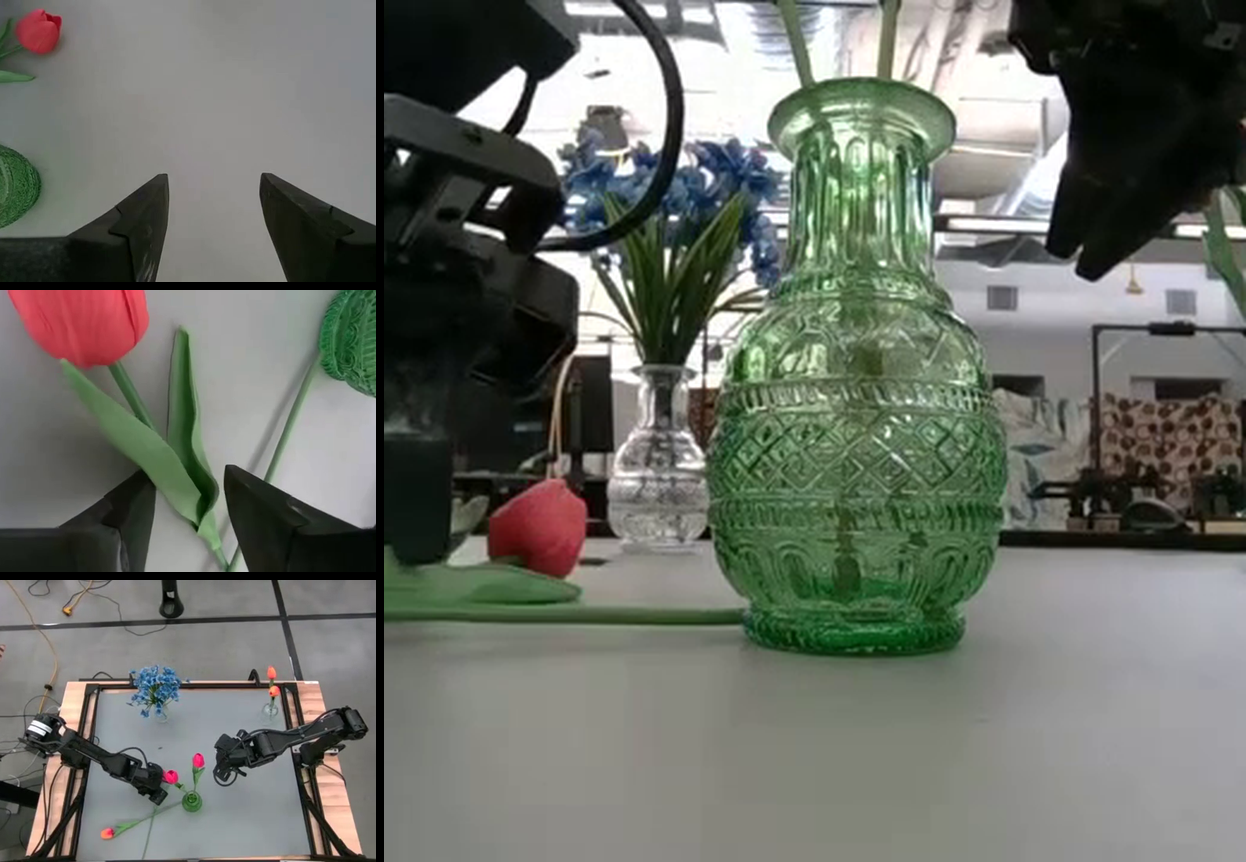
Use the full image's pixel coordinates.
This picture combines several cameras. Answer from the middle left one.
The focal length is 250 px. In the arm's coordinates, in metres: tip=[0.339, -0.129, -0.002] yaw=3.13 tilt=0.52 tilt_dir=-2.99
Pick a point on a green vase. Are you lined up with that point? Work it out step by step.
Green vase: at (373, 344)
Spot straight below the gripper: (188, 477)
Error right in the picture ~ 0.081 m
Error up in the picture ~ 0.056 m
Picture right, in the arm's axes = (cos(yaw), sin(yaw)) = (cos(3.13), sin(3.13)) = (-1.000, 0.012)
Picture up, in the arm's axes = (-sin(yaw), cos(yaw)) = (-0.012, -1.000)
Move = error right * picture right + error up * picture up = 0.081 * (-1.000, 0.012) + 0.056 * (-0.012, -1.000) = (-0.082, -0.055) m
New position = tip + move = (0.339, -0.129) + (-0.082, -0.055) = (0.257, -0.184) m
Distance to move = sqrt((-0.082)**2 + (-0.055)**2) = 0.099 m
Lined up (within 0.02 m)? 0.099 >= 0.02, so no
